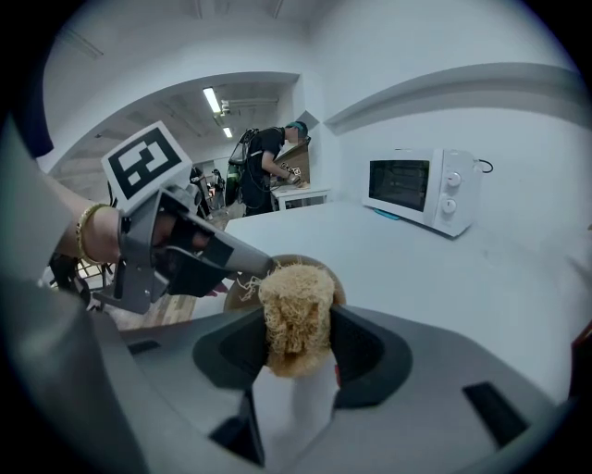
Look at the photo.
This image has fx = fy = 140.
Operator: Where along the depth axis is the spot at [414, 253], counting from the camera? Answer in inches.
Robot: 10.8
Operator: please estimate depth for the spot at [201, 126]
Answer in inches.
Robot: 138.8
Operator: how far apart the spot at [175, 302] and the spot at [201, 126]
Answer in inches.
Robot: 219.9
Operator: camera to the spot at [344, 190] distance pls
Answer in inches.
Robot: 57.4
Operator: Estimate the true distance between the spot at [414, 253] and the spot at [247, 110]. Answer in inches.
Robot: 200.4
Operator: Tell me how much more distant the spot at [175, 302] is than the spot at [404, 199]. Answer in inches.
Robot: 23.4
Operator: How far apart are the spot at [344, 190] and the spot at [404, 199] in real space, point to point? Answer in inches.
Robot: 43.8
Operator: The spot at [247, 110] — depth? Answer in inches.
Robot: 125.4
